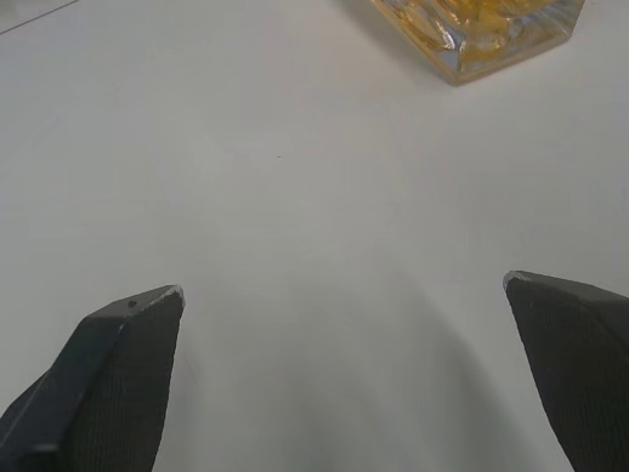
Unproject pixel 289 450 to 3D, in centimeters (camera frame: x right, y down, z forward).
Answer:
(-0.6, 5.4, 11.8)

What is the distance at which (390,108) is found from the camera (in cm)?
18.6

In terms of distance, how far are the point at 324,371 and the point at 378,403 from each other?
1.6 cm

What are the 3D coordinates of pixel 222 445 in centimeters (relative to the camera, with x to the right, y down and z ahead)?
(-2.3, 5.2, 11.7)

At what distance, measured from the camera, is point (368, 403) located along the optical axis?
0.12 metres

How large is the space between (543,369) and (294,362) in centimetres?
6.6

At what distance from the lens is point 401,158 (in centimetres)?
17.1

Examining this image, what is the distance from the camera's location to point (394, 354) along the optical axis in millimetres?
131

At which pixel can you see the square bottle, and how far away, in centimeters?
(483, 10), 17.2 centimeters

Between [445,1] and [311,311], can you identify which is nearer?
[311,311]

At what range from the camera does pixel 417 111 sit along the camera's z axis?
0.601 feet

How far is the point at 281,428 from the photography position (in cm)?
12.2

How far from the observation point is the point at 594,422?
0.07 meters

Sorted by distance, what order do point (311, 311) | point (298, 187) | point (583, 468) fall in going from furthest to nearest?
point (298, 187) → point (311, 311) → point (583, 468)

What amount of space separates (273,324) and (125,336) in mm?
70

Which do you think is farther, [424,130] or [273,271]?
[424,130]

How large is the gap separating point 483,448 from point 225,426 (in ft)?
0.21

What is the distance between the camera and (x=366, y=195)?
0.534 feet
